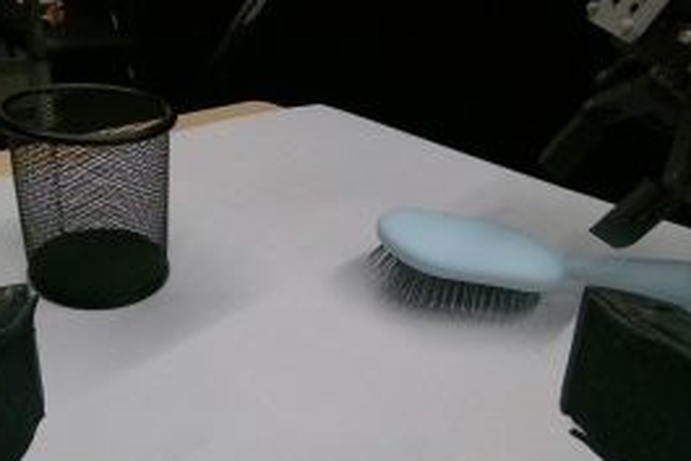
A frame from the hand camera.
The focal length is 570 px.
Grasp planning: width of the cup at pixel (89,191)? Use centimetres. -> I'd estimate 7.6 centimetres.
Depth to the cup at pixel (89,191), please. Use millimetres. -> I'd say 274 millimetres.
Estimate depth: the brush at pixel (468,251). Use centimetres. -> It's roughly 33.7 centimetres from the lens.
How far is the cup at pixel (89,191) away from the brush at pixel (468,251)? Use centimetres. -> Approximately 21.6 centimetres.
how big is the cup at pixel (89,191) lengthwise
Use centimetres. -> I'd guess 12.6 centimetres.
